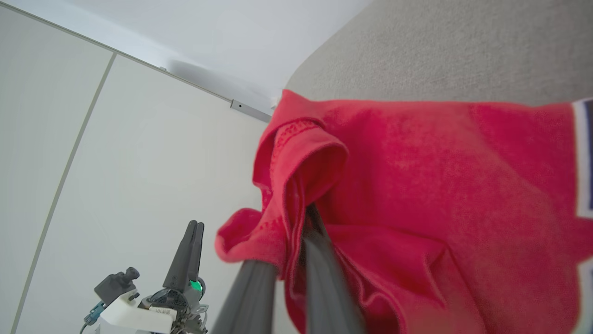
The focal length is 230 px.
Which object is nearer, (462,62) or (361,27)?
(462,62)

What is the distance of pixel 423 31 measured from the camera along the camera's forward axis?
0.221 meters

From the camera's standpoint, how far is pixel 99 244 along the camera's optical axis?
74.8 centimetres

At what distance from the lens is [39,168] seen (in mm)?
688

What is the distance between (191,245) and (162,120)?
66.5 centimetres

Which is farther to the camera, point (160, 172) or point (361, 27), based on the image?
point (160, 172)

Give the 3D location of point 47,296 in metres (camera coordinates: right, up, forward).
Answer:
(-0.812, -0.425, 0.694)

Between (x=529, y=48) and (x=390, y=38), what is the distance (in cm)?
15.2

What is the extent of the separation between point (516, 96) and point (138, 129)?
955 millimetres

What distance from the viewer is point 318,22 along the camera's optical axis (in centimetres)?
73.2

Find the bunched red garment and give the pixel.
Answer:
(417,185)

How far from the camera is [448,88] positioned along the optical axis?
174mm

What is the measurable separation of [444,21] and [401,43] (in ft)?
0.149

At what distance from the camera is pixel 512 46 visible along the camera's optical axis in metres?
0.145

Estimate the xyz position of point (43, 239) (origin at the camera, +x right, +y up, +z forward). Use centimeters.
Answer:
(-80.6, -23.5, 69.0)

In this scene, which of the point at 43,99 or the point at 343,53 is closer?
the point at 343,53

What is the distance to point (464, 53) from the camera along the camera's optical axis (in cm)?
17.3

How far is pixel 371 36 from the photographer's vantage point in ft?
1.010
